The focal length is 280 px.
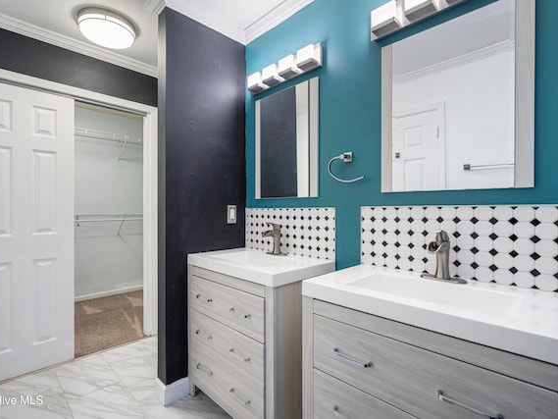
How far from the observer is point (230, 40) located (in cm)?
212

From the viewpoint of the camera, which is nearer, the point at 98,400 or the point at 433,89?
the point at 433,89

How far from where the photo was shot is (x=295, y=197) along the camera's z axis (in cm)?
185

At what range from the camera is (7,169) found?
1925 mm

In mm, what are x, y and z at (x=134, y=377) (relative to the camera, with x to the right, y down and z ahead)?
(-1015, 1177, 1950)

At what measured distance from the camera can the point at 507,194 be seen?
1113mm

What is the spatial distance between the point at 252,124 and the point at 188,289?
1.28 meters

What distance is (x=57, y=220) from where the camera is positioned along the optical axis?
2.12 metres

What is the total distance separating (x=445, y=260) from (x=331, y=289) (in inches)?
20.0

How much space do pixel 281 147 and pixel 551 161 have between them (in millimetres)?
1326

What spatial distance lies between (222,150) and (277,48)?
80cm

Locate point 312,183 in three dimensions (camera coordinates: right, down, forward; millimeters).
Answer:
(201, -157, 1749)

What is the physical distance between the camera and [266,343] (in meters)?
1.29

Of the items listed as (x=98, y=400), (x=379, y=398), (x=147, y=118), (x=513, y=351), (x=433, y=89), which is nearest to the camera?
(x=513, y=351)

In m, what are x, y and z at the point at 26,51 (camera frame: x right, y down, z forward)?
(-1.86, -1.17, 2.02)

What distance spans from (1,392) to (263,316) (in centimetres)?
192

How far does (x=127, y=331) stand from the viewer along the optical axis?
2690 mm

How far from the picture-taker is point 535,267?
3.45 ft

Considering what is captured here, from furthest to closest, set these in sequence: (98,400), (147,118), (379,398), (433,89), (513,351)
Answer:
(147,118) → (98,400) → (433,89) → (379,398) → (513,351)

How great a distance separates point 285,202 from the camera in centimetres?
192

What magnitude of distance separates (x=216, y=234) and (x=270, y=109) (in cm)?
97

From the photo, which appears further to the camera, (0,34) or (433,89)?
(0,34)

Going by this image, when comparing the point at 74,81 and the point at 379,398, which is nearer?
the point at 379,398
